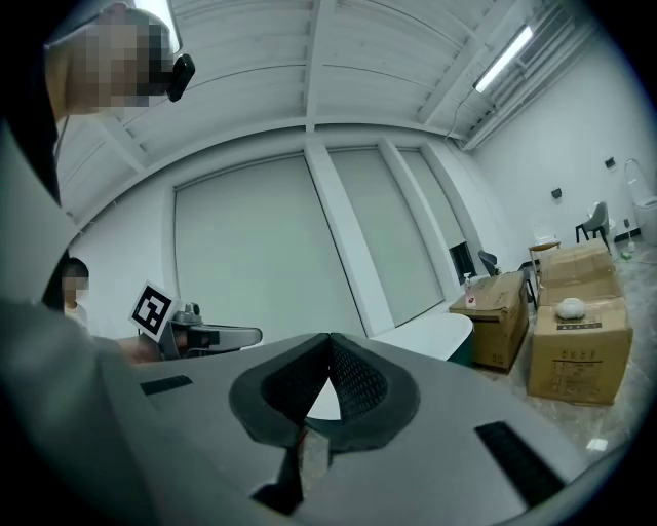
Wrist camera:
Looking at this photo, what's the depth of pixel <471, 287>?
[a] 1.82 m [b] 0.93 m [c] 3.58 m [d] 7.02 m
b
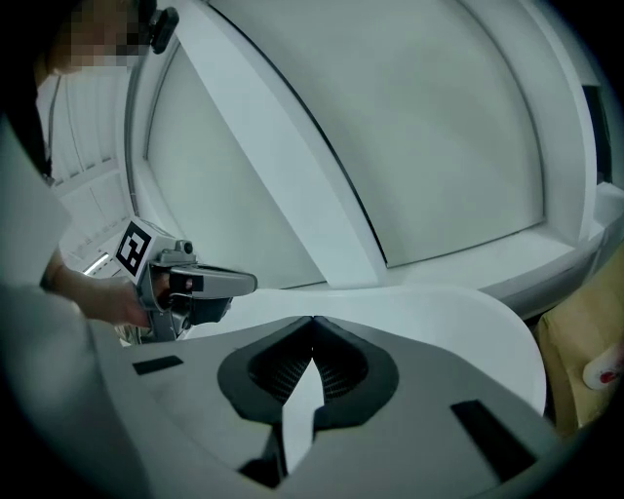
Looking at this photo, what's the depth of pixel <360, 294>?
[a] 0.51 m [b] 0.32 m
a
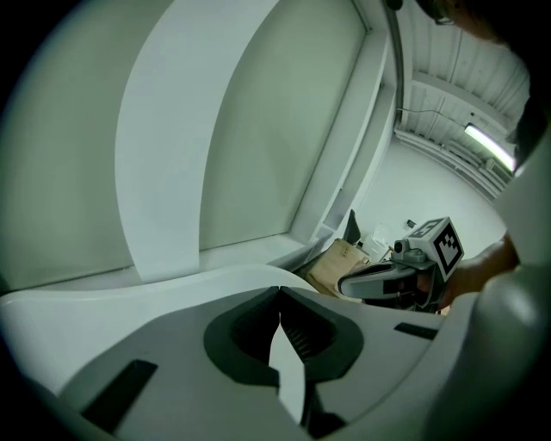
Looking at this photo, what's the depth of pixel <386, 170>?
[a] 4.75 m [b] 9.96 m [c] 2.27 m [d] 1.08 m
c
